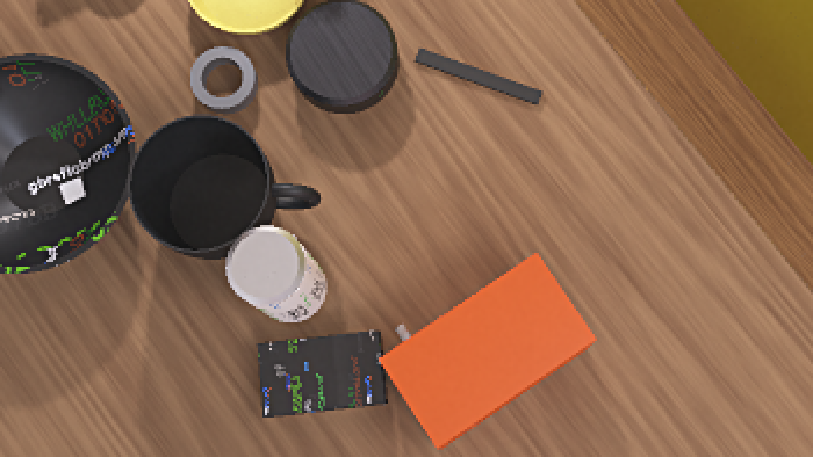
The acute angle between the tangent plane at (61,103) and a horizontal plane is 42°.
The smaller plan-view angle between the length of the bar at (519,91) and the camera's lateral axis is 21°.
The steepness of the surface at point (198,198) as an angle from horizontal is 0°.
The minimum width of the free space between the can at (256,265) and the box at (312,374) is 14 millimetres.
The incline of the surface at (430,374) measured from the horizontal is 0°.
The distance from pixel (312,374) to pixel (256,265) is 132 millimetres.
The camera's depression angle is 80°.
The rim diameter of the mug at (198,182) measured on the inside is 96 millimetres.
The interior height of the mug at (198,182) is 86 millimetres.
